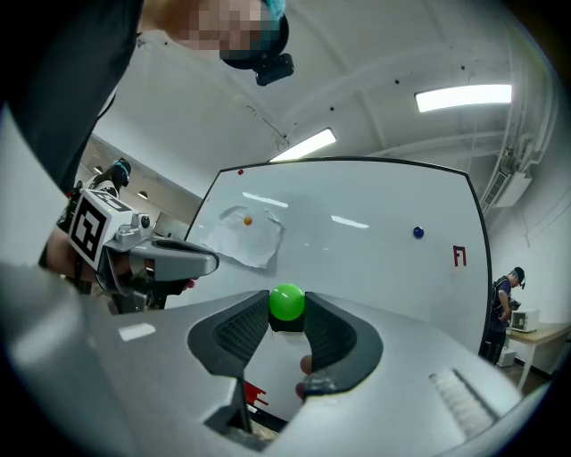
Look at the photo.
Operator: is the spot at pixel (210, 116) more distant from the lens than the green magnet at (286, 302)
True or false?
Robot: True
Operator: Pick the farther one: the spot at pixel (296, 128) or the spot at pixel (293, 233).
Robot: I think the spot at pixel (296, 128).
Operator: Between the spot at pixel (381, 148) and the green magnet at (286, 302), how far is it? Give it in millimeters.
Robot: About 2993 mm.
